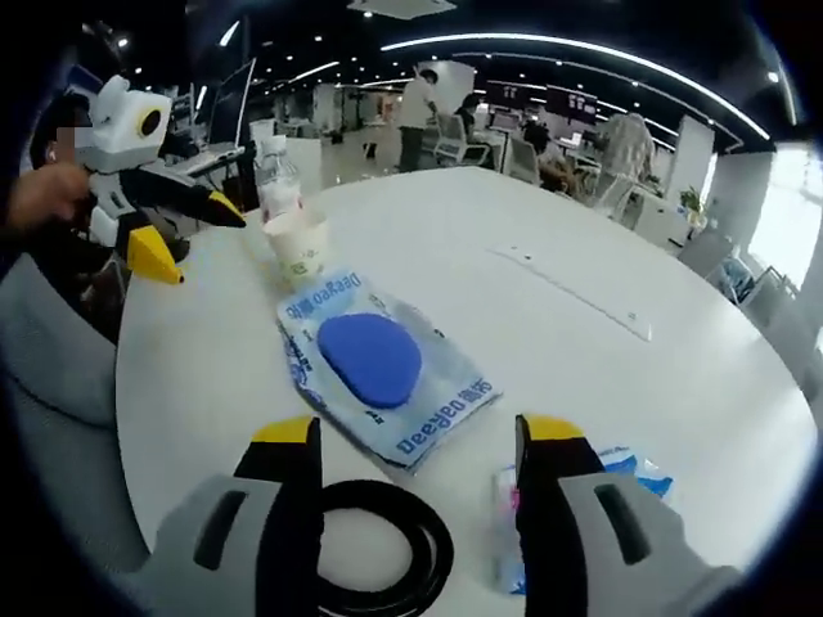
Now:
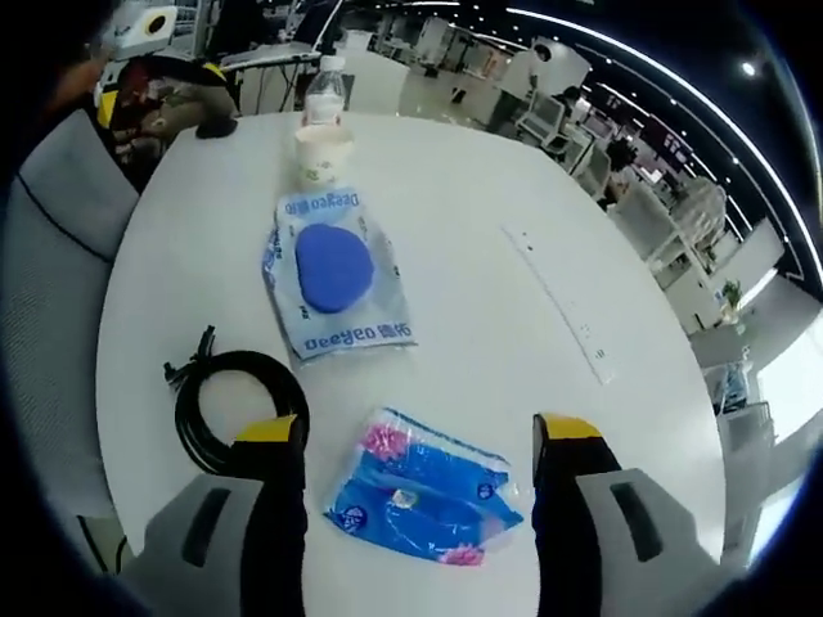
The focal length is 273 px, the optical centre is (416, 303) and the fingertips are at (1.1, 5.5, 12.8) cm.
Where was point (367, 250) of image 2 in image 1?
[397, 324]
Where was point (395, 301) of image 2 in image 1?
[456, 363]
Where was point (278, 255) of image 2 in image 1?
[307, 366]
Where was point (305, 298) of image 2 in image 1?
[364, 402]
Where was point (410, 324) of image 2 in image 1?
[485, 377]
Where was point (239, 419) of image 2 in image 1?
[370, 564]
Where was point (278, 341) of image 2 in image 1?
[362, 460]
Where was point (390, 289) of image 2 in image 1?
[444, 354]
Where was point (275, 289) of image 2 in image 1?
[326, 405]
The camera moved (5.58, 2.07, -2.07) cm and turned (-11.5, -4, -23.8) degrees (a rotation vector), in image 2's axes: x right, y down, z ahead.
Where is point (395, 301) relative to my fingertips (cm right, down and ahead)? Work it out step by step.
In image 1: (456, 363)
Lens distortion: small
Without the rotation = (456, 363) rotated by (11.5, 4, 23.8) degrees = (458, 324)
Shift in x = 458 - 395 = 63 px
Pixels from centre = 458 - 416 = 42 px
Depth = (focal length * move right - pixels from centre * move ahead) / shift = (273 * 5.58 - 42 * (-2.07)) / 63 = (1523.34 - (-86.94)) / 63 = 1610.28 / 63 = 25.6 cm
Right of the camera = (x - centre x) * depth / focal length = (395 - 416) * 25.6 / 273 = -2.0 cm
Down from the camera = (y - centre y) * depth / focal length = (301 - 303) * 25.6 / 273 = -0.2 cm
Offset = (right, down, depth) - fingertips = (-2.0, -0.2, 25.6) - (1.1, 5.5, 12.8) = (-3.1, -5.7, 12.8) cm
If I closed now, would that point be between the fingertips? no
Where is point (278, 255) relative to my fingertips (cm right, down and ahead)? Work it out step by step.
In image 1: (307, 366)
Lens distortion: too large to triangulate
Depth: about 24.8 cm
Right of the camera: about -14.1 cm
Down from the camera: about -4.9 cm
Offset = (right, down, depth) - fingertips = (-14.1, -4.9, 24.8) - (1.1, 5.5, 12.8) = (-15.2, -10.4, 12.0) cm
If I closed now, would that point be between the fingertips? no
